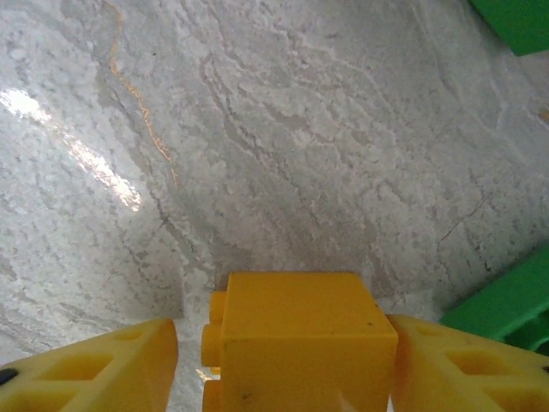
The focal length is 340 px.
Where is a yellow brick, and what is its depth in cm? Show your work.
Pixel: (300, 342)
Opposite edges: (202, 342), (396, 342)
Size in the image = 396 - 202 = 194 px
True size ≈ 4.3 cm
Distance from the camera = focal length * true size / size in the image = 340 * 4.3 / 194 = 7.5 cm
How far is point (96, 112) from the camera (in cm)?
8.6
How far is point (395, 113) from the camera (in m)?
0.09
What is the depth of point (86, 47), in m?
0.08
